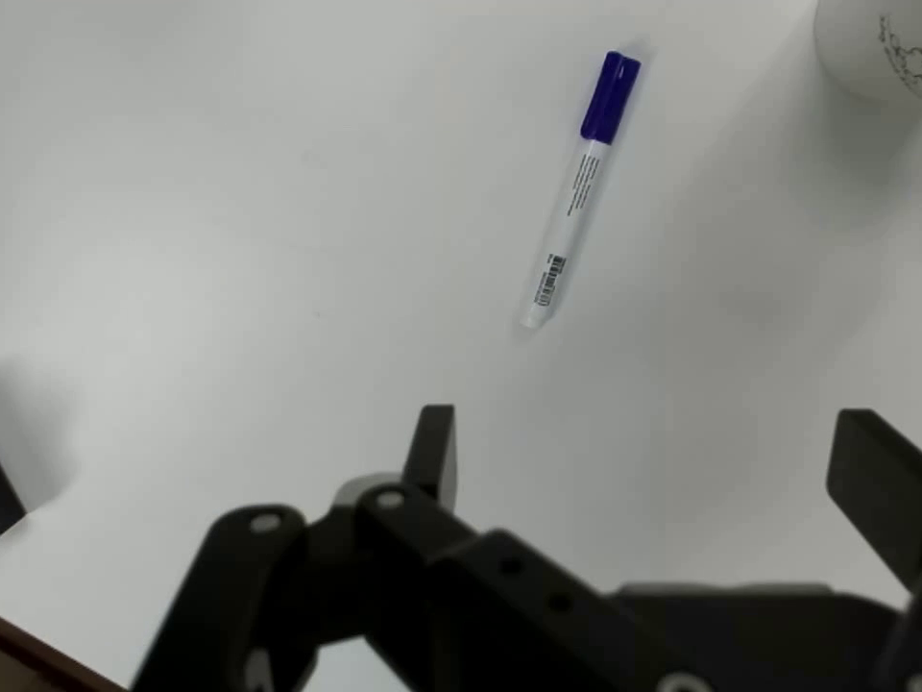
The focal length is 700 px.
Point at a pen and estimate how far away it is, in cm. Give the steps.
Pixel: (599, 128)
Endpoints: (533, 327), (624, 56)
Span in pixels = √((624 − 533)² + (327 − 56)²) = 286 px
True span ≈ 13.2 cm
Depth = focal length × true span ÷ span in pixels = 700 × 13.2 ÷ 286 = 32.3 cm
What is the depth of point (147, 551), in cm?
41.6
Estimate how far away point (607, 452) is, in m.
0.388
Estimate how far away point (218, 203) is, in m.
0.347
